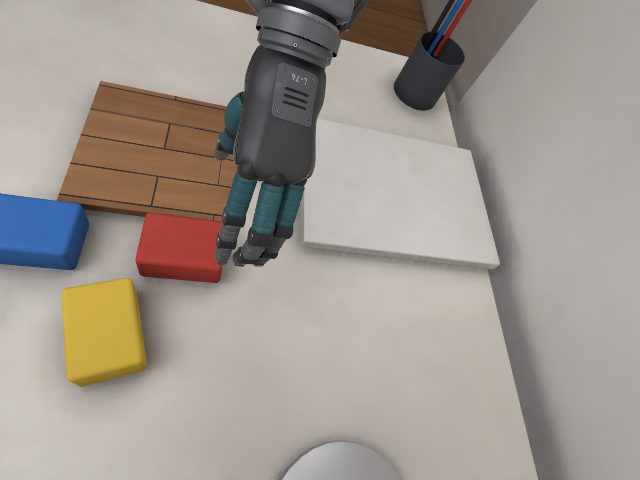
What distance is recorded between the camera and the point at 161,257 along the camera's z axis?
1.502ft

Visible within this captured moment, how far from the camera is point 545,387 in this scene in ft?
1.868

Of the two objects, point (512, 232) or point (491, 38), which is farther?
point (491, 38)

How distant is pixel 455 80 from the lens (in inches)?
80.46

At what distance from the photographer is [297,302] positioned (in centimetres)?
53.4

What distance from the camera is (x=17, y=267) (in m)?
0.454

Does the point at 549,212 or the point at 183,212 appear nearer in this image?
the point at 183,212

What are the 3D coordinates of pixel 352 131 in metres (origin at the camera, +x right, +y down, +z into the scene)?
(0.058, -0.194, 0.690)

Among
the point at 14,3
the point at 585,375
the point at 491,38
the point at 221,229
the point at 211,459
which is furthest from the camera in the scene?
the point at 491,38

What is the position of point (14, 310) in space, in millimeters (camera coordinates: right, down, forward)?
(-343, 79, 433)

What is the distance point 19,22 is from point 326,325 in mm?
682

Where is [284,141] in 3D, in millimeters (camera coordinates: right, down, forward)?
(-26, -73, 288)

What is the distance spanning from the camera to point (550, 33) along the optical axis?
0.642m

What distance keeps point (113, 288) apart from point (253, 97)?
279 mm

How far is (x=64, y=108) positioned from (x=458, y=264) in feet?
2.145

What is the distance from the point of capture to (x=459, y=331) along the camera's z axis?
0.587m

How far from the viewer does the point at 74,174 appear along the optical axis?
506 millimetres

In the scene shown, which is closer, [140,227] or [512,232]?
[140,227]

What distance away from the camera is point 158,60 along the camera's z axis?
2.185 ft

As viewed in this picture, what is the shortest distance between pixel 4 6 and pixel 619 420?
3.501 feet

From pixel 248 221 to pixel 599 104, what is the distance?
0.523 metres

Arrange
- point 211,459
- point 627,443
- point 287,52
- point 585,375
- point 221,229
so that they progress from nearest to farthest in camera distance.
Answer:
point 287,52
point 221,229
point 211,459
point 627,443
point 585,375

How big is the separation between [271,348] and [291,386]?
5.3cm
